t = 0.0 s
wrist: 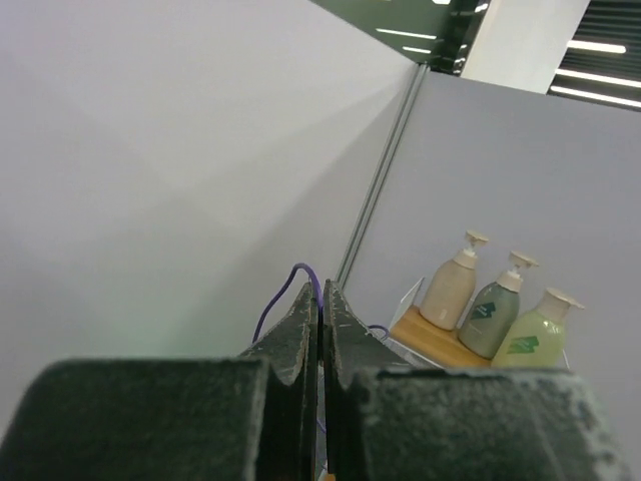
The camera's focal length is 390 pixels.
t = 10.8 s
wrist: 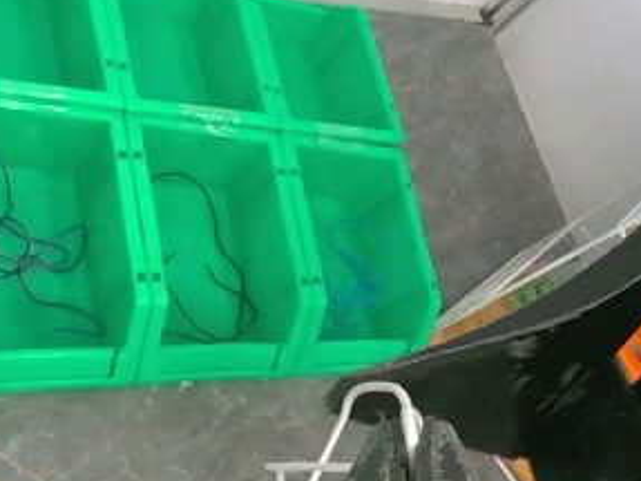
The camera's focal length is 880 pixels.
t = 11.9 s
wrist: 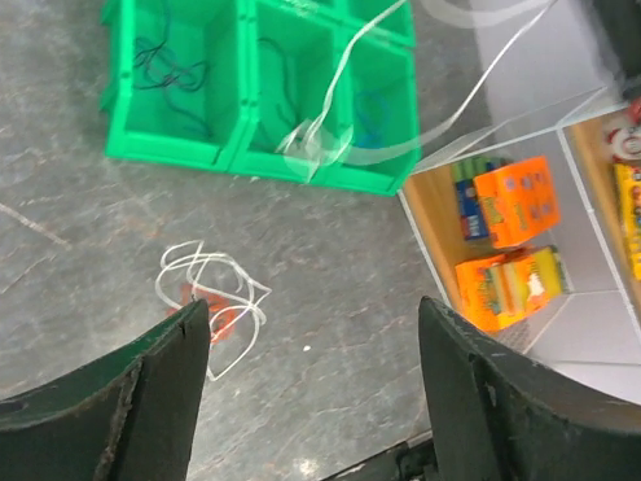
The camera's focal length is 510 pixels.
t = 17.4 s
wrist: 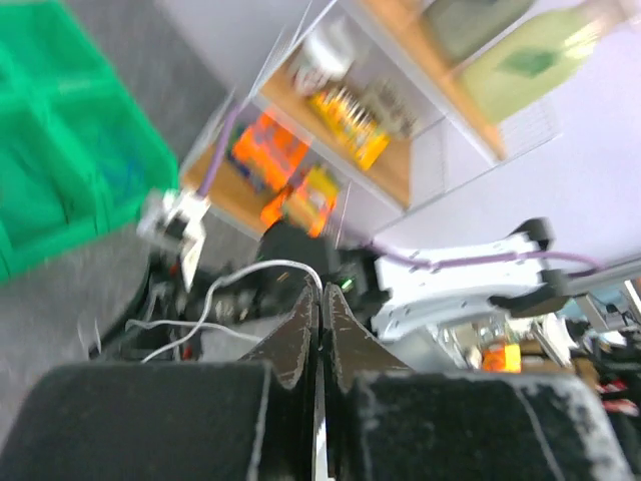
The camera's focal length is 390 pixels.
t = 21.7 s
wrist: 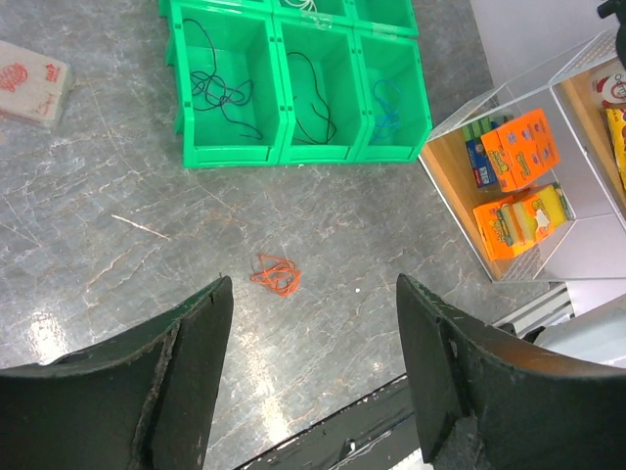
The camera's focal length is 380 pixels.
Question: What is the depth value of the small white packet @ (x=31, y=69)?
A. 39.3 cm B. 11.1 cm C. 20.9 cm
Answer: A

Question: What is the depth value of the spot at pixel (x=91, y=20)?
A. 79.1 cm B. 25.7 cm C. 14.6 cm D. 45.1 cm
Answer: D

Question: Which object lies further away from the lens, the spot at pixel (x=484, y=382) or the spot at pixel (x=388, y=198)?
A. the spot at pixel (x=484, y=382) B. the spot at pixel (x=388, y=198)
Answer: B

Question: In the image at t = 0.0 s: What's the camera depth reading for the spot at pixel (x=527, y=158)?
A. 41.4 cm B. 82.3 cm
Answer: B

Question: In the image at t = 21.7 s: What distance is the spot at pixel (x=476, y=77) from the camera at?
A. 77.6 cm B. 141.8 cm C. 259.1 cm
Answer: A

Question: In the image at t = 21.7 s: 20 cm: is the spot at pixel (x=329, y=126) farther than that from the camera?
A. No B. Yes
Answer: B

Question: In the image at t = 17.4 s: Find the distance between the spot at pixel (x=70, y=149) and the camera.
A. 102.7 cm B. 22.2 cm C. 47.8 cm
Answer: C

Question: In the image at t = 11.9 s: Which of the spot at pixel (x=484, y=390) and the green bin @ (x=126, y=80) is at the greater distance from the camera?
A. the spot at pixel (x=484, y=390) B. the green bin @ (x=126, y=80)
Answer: B

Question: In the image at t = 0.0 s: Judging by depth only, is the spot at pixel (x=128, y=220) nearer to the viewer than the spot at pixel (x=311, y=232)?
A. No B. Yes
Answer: B

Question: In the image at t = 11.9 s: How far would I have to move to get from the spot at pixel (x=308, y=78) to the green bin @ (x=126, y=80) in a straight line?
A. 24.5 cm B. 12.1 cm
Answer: A

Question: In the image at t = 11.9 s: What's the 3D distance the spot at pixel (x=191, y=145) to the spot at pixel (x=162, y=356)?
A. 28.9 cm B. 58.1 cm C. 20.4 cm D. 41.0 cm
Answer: D

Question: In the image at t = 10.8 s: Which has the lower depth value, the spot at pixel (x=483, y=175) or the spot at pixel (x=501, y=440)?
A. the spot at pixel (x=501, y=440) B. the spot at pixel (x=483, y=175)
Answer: A

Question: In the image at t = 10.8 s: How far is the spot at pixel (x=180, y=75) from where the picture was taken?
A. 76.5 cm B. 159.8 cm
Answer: A

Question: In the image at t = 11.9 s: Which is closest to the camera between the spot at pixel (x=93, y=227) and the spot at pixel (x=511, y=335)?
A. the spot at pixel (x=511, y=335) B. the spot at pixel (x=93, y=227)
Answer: B

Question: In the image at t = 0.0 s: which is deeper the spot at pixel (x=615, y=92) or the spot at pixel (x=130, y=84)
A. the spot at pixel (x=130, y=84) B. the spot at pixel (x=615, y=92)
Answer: B

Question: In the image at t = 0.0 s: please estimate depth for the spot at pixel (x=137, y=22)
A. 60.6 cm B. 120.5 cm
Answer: A

